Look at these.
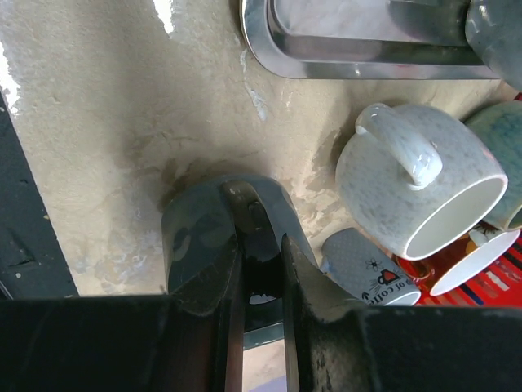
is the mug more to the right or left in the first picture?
right
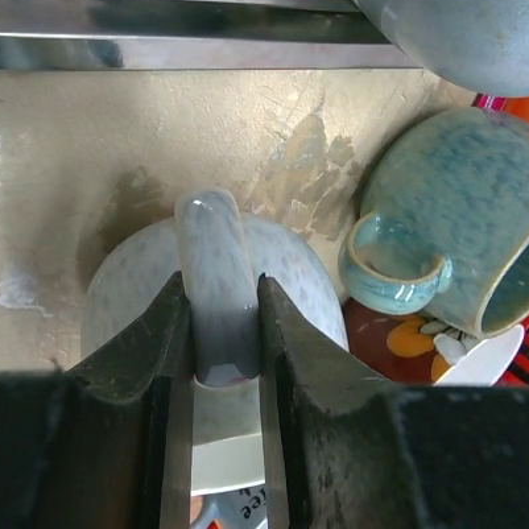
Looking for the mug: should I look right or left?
right
